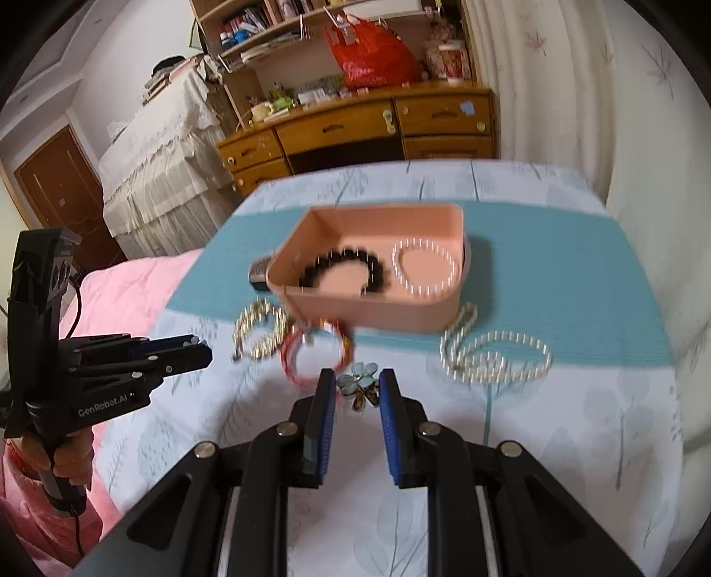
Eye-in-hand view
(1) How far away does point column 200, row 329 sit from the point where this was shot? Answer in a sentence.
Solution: Point column 200, row 329 is at a depth of 30.0 centimetres.
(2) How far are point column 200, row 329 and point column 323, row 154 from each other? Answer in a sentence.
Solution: Between point column 200, row 329 and point column 323, row 154, the distance is 92.6 centimetres.
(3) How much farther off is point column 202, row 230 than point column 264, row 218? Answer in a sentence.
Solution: How much farther point column 202, row 230 is than point column 264, row 218 from the camera: 88.9 centimetres.
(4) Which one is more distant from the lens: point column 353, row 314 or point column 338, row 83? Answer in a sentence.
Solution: Of the two, point column 353, row 314 and point column 338, row 83, the farther is point column 338, row 83.
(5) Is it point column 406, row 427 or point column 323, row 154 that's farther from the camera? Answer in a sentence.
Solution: Of point column 406, row 427 and point column 323, row 154, the one sitting further away is point column 323, row 154.
